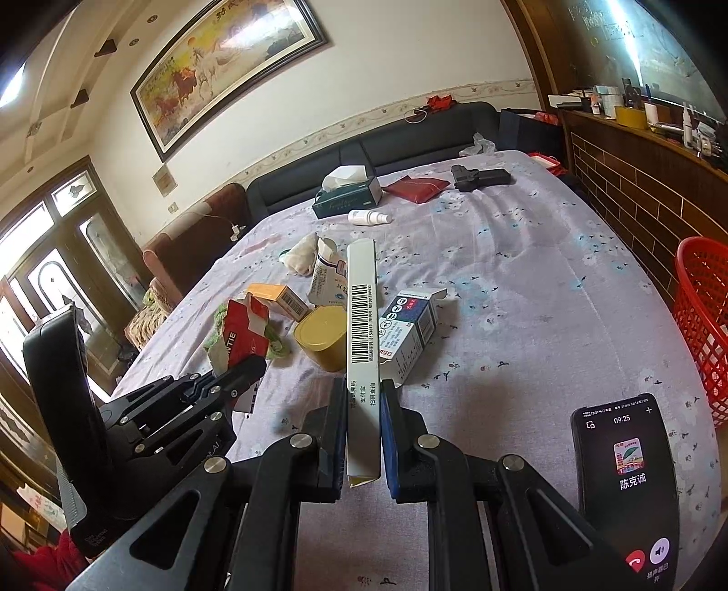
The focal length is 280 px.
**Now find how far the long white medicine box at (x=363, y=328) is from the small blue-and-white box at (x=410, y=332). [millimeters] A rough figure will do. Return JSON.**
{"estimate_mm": 104}

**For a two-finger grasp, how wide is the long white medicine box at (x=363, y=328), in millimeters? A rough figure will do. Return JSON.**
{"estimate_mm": 14}

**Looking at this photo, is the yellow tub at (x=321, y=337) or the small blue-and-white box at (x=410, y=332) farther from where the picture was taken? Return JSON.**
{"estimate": "yellow tub"}

